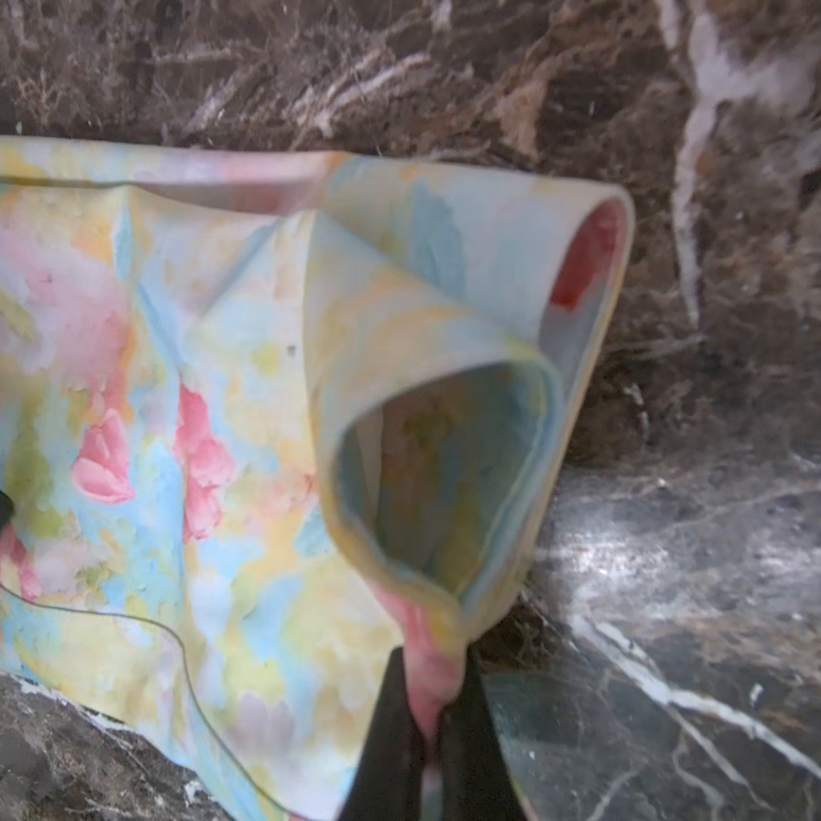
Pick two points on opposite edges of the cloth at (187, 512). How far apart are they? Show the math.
Physical size ≈ 20.1 cm
Edge pixels: (174, 760), (206, 152)
Apparent size = √((206 - 174)² + (760 - 152)²) = 609 px
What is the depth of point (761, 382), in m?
0.10
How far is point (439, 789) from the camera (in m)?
0.07
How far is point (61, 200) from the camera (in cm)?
15.4
